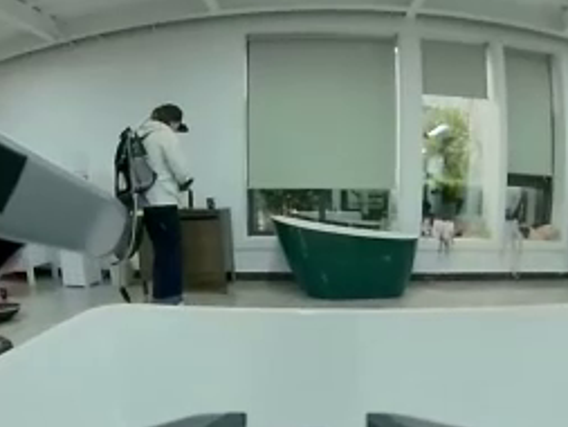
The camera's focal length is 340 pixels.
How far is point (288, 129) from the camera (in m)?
3.29
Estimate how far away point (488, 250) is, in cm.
323.2
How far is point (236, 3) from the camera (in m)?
2.79
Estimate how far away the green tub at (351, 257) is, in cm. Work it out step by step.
Physical span ≈ 105.8 cm
Edge pixels: (285, 254), (412, 272)
Span in pixels = √((412 - 285)² + (272 - 254)²) = 128 px
Distance = focal length × physical span / span in pixels = 340 × 105.8 / 128 = 281.0 cm
